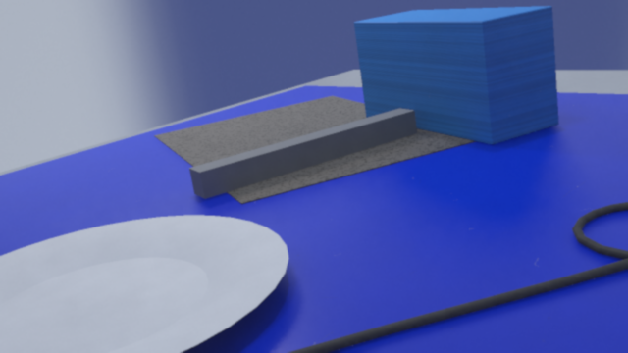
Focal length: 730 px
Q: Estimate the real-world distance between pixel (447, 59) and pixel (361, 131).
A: roughly 4.1 inches
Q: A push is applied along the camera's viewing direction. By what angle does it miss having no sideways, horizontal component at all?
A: roughly 74°
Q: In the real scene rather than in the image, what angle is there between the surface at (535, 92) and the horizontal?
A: roughly 90°
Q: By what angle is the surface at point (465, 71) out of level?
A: roughly 90°
